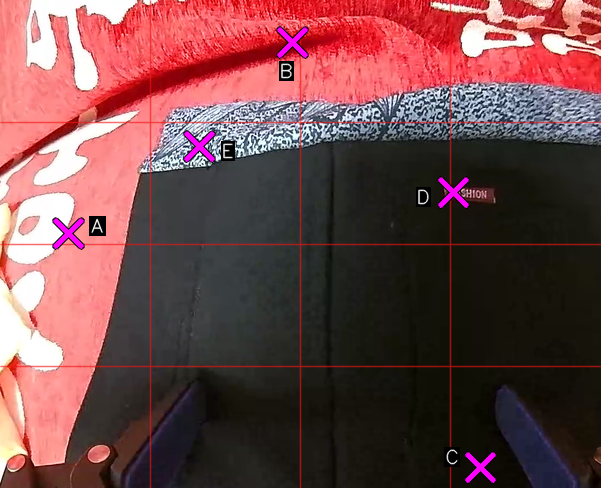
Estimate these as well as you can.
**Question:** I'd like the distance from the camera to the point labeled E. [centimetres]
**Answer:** 14.2

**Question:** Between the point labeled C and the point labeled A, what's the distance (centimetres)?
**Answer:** 25.9

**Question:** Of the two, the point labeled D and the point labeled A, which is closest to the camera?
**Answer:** point labeled D

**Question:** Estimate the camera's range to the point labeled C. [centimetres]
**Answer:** 7.6

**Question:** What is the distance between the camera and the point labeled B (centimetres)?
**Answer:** 21.0

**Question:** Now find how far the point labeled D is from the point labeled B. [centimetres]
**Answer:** 16.6

